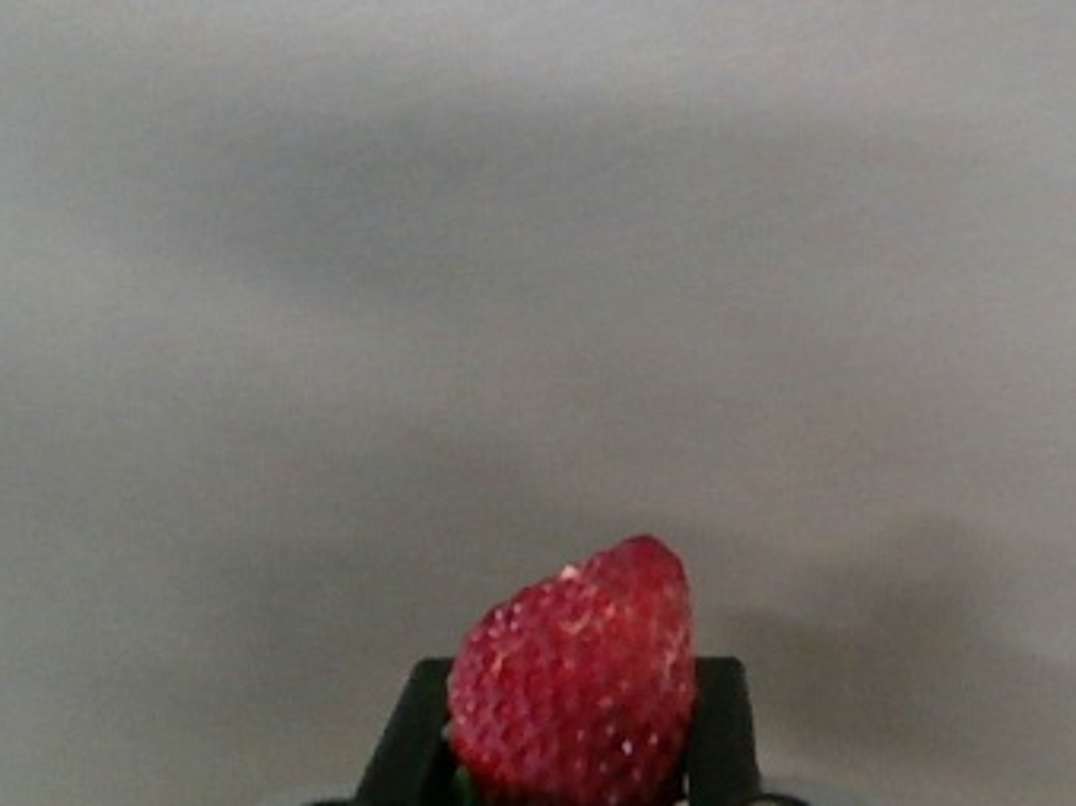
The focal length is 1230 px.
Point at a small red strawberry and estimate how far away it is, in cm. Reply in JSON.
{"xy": [569, 687], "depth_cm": 12.9}
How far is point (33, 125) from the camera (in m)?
0.240
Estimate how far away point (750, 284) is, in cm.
19.9
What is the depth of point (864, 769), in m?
0.201
